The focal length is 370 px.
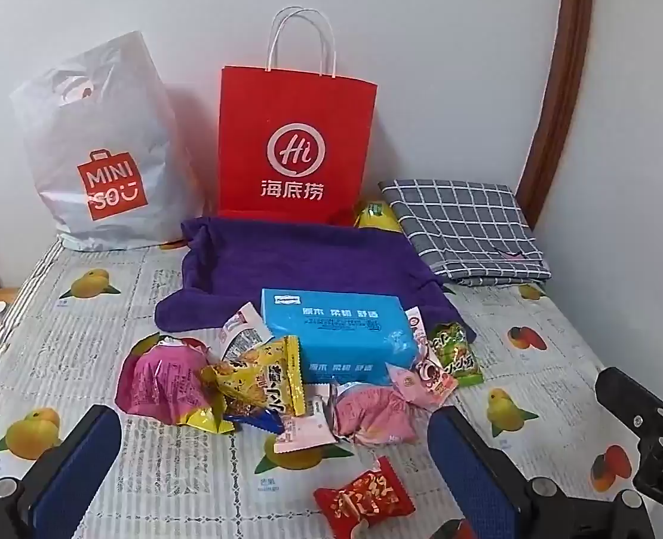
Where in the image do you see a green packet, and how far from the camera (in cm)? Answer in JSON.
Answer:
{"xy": [458, 355], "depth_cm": 38.0}

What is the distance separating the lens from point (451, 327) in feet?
1.280

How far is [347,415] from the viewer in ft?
0.930

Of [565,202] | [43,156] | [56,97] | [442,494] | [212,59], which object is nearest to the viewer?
[442,494]

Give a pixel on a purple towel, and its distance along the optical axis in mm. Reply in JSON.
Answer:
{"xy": [300, 260], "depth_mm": 544}

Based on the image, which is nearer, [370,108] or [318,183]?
[370,108]

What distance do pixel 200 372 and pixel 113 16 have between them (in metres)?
0.560

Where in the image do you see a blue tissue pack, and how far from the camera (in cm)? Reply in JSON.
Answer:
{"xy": [338, 334], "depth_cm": 34.0}

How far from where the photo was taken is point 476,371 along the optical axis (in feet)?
1.291

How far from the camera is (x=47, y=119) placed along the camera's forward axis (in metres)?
0.342

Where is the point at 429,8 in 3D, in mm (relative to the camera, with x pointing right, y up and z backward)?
(197, 472, -524)

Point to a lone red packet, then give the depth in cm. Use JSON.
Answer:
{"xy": [365, 502], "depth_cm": 23.4}

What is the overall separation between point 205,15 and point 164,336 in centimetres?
48.8

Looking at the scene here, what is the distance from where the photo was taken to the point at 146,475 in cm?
23.0

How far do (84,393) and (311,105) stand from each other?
0.458 m

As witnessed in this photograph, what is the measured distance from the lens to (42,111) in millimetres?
335

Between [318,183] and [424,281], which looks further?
[318,183]

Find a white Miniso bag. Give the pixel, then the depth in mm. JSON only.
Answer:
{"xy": [103, 152], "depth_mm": 401}

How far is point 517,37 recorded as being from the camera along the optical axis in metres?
0.581

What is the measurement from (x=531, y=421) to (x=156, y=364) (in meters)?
0.404

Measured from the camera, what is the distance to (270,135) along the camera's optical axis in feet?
1.629

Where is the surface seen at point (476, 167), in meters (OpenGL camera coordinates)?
(0.322, 0.225, -0.739)

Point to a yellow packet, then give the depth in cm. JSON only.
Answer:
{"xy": [267, 379], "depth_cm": 27.7}
